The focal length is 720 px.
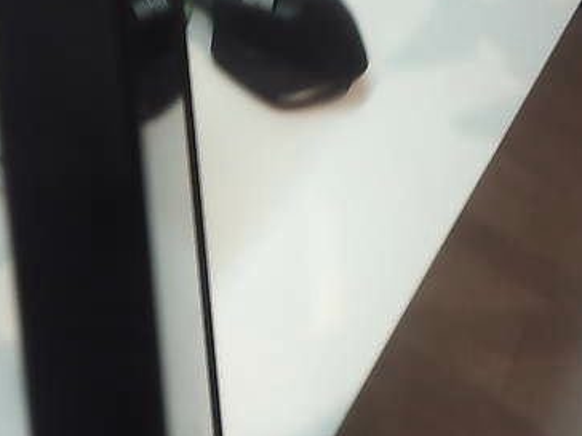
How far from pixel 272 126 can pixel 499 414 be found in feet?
3.371

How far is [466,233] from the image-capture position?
1.459 m

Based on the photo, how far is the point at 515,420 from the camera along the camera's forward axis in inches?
49.40

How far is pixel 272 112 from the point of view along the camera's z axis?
371 mm

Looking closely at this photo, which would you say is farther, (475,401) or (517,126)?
(517,126)

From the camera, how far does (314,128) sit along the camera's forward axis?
14.82 inches

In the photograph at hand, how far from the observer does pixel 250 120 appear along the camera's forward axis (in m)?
0.362

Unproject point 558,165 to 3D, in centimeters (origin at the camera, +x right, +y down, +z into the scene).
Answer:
(61.4, -12.1, 170.3)

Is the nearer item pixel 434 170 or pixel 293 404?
pixel 293 404

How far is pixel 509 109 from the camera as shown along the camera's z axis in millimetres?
449

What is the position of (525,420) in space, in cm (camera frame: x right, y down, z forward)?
(39.8, 34.6, 126.2)

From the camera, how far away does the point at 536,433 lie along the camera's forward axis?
1258 mm

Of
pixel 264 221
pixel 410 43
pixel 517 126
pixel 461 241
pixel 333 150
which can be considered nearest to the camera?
pixel 264 221

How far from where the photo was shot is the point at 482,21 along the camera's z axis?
0.497 m

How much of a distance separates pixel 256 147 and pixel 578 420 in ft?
3.779

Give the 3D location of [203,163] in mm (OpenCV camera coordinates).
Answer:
(-41, -25, 335)

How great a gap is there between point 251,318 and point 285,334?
0.051 feet

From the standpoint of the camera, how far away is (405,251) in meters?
0.351

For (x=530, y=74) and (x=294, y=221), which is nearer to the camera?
(x=294, y=221)

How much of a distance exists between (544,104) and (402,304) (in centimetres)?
162.8

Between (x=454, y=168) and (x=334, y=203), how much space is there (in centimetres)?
8.5

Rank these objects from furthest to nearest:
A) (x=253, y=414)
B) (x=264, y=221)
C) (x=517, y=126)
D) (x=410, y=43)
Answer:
(x=517, y=126) > (x=410, y=43) > (x=264, y=221) > (x=253, y=414)
